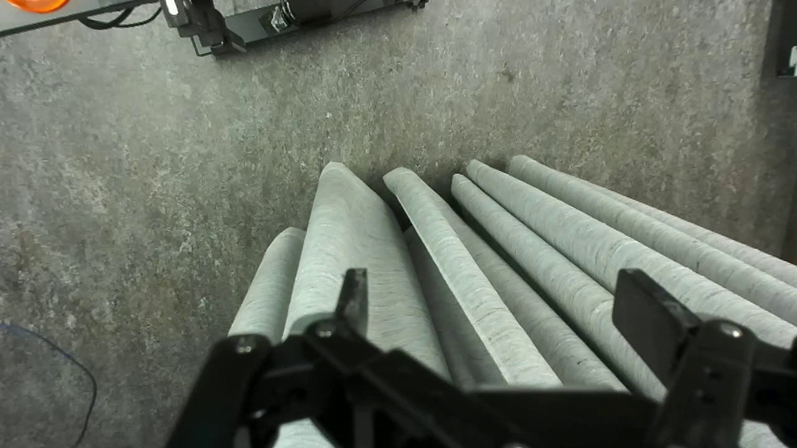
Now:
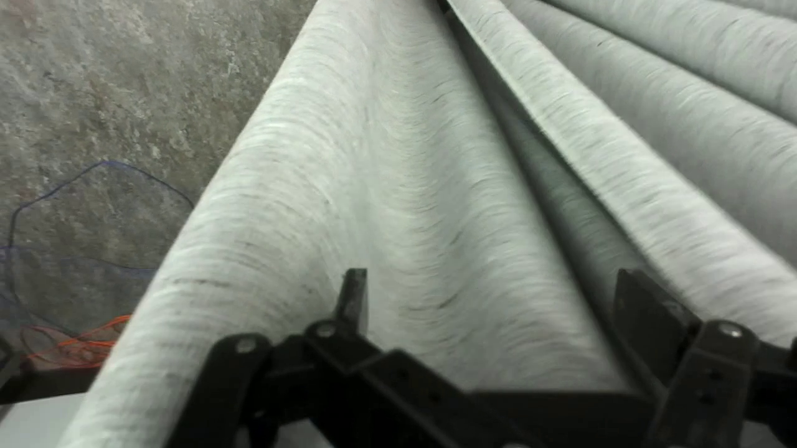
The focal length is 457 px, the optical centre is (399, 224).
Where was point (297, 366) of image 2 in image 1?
on the gripper
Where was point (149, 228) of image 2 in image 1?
[32, 406]
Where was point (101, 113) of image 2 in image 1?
[20, 273]
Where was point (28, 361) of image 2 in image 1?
out of view
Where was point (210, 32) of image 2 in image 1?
[170, 211]
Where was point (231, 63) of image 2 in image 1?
[185, 243]
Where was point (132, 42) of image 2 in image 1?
[84, 209]
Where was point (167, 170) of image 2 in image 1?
[78, 342]
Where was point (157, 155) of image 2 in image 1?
[71, 325]
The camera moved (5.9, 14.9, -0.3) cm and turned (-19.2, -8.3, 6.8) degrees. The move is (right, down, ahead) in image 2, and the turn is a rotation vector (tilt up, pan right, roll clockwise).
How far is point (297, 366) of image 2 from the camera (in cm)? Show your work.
Same point in image 1: it moves with the camera, so can't triangulate
Depth by eye ≈ 11.1 cm
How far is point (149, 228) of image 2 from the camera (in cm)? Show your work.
Same point in image 1: (32, 406)
Lens distortion: small
With the camera's turn undone = (32, 406) rotated by (19.2, 8.3, -6.8) degrees = (164, 267)
Disparity in y = 267 - 228 = 39 px
Pixels from centre = 267 - 224 = 43 px
Depth = (focal length × move down - pixels from centre × move ahead) / disparity = (457 × 14.9 - 43 × (-0.3)) / 39 = (6809.3 - (-12.9)) / 39 = 6822.2 / 39 = 174.9 cm
